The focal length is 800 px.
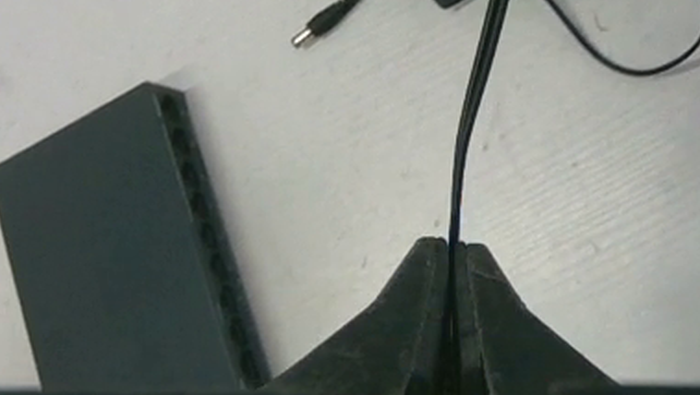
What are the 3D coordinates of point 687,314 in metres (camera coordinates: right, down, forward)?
(0.123, 0.043, 0.280)

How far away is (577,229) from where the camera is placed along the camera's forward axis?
30.0cm

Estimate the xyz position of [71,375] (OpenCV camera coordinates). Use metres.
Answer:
(-0.120, 0.078, 0.376)

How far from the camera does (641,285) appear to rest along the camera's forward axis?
0.29 metres

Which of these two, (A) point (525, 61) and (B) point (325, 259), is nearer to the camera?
(A) point (525, 61)

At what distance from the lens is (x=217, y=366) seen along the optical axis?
34.2 centimetres

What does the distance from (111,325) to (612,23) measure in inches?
9.72

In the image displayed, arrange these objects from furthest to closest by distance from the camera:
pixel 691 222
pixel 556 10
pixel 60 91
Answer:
pixel 60 91 > pixel 556 10 > pixel 691 222

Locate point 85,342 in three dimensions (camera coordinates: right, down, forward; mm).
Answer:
(-113, 63, 373)

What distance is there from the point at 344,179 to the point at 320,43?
0.06 m

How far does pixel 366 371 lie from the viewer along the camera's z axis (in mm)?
86

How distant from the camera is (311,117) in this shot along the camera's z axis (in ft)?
1.17

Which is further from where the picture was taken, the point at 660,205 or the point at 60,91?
the point at 60,91

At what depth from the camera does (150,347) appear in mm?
357

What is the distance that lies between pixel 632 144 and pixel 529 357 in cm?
22.5

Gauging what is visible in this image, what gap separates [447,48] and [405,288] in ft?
0.75

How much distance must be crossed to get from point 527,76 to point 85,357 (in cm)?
22.7

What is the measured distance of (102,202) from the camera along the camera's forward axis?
14.69 inches

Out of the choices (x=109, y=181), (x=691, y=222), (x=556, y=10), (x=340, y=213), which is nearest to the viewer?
(x=691, y=222)

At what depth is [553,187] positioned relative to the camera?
30.5cm

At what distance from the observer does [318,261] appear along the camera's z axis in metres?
0.35

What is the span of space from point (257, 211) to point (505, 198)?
0.11 meters

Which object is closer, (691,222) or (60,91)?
(691,222)
